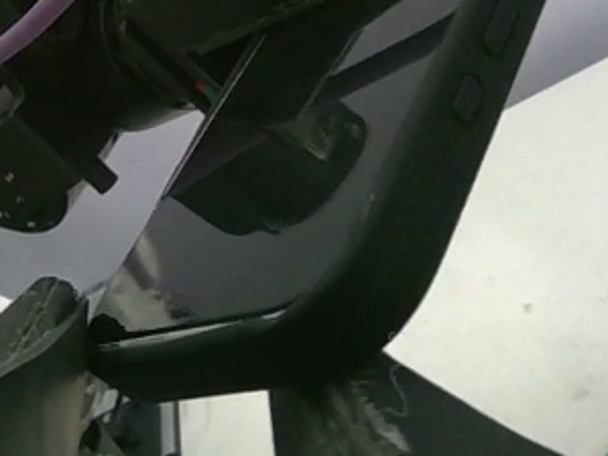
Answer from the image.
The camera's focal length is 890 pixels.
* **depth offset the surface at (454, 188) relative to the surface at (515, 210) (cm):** -53.5
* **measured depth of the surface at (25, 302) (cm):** 12.6
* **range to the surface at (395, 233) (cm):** 10.1
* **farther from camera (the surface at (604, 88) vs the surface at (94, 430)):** surface at (604, 88)
